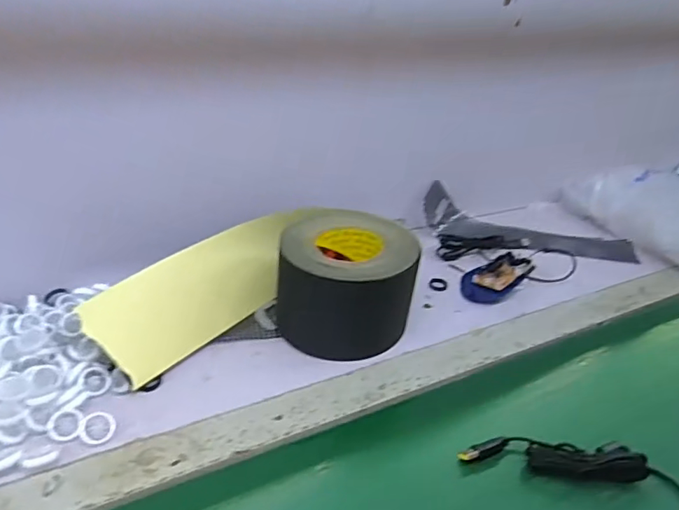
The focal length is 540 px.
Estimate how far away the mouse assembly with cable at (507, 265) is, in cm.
75.9
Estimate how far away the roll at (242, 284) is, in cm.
57.0
